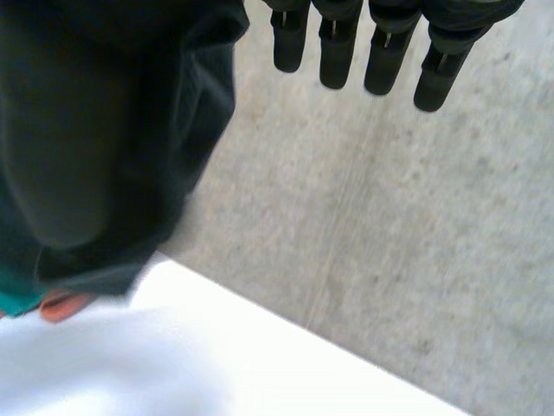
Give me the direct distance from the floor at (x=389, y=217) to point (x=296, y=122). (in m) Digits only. 0.275
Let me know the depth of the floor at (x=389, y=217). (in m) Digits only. 0.624
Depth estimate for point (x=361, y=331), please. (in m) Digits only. 0.641
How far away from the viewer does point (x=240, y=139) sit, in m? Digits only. 0.791
